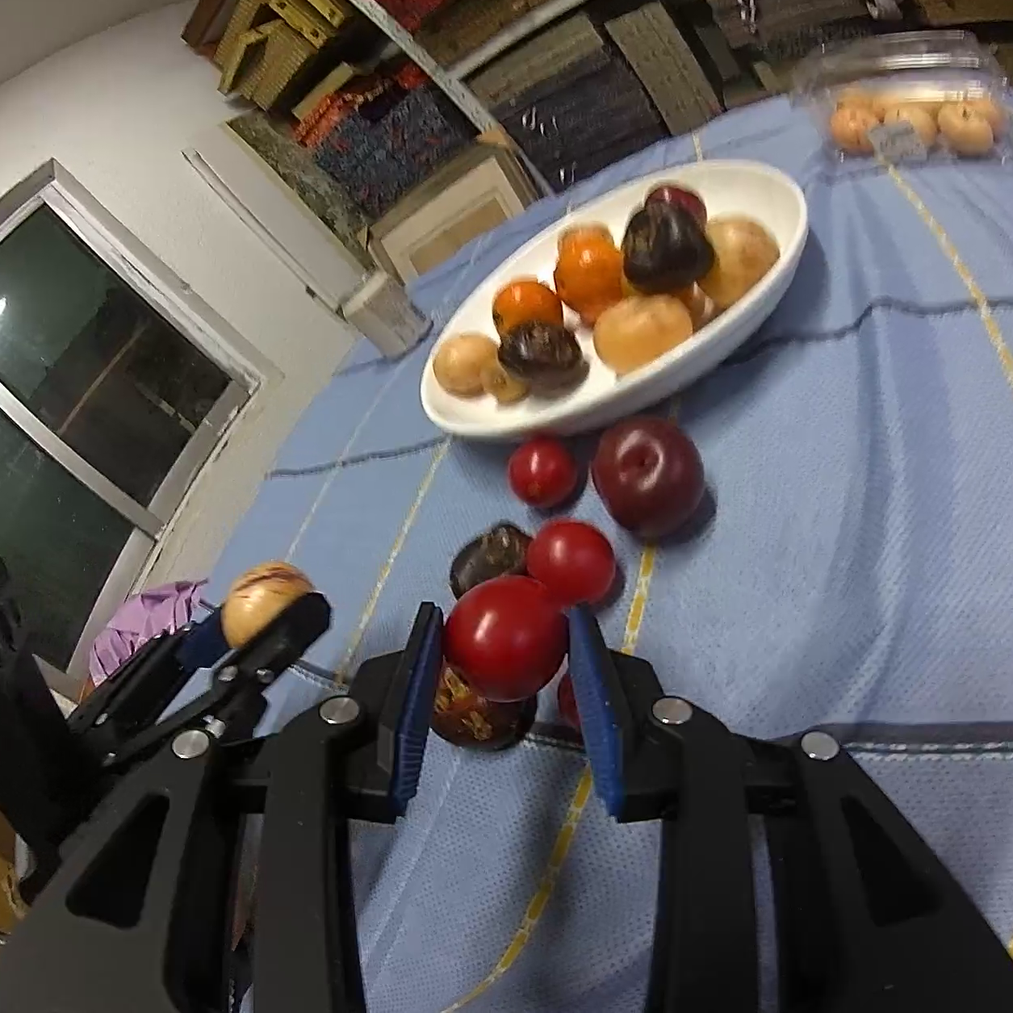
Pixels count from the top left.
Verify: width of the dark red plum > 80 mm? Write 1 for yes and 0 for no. 0
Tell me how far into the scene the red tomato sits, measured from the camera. 112 mm.
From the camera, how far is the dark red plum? 153 mm.
